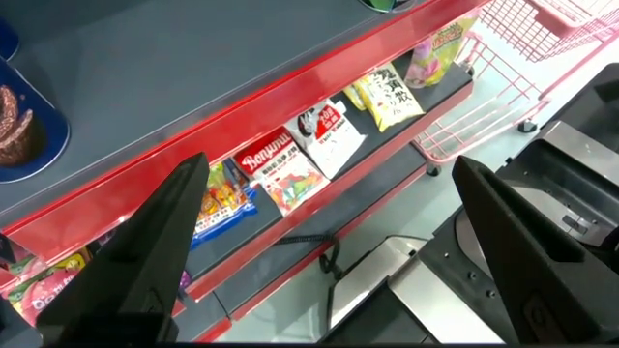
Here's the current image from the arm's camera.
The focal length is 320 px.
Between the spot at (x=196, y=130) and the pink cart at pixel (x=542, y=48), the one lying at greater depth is the pink cart at pixel (x=542, y=48).
